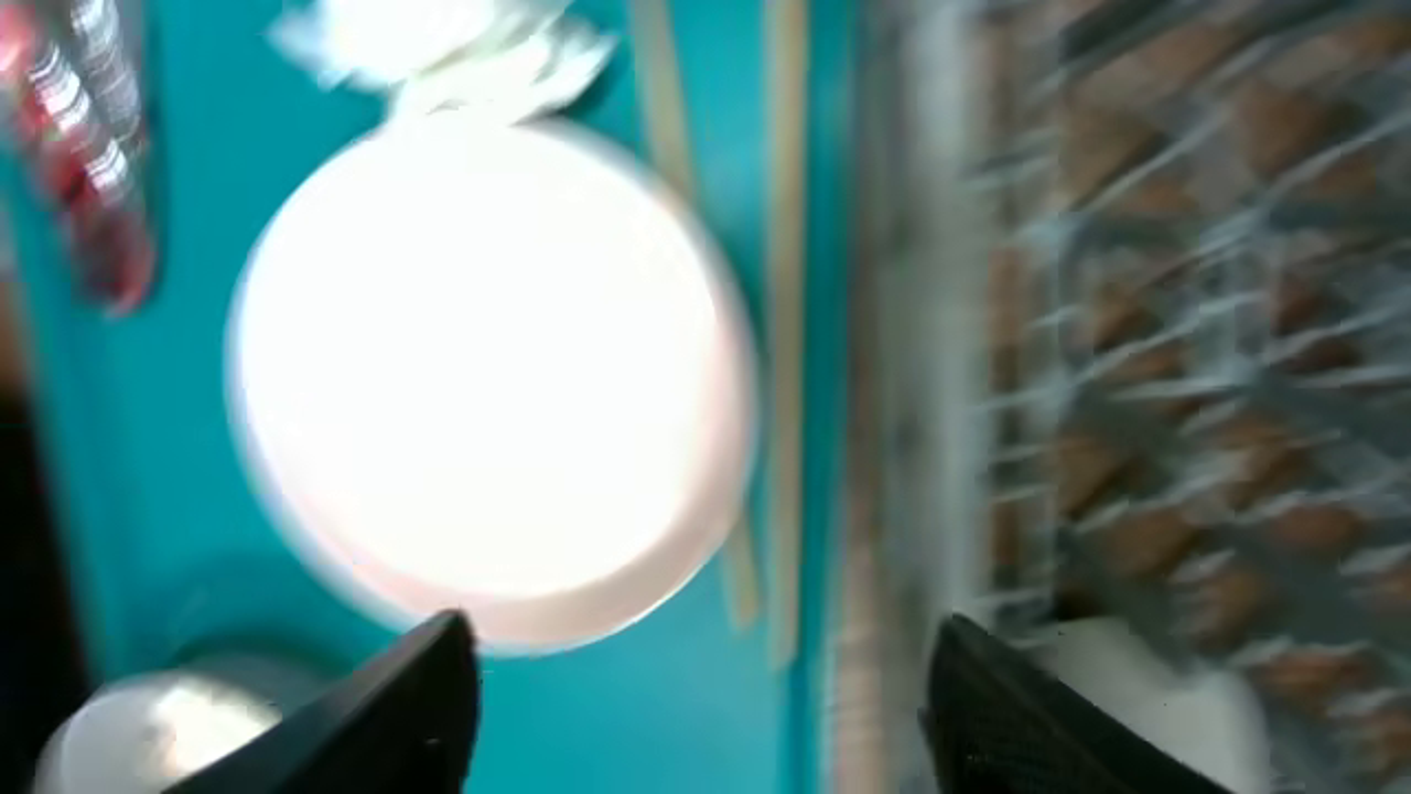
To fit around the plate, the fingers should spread 0.19m.
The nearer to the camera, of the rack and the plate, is the rack.
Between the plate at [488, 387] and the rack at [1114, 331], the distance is 0.21m.
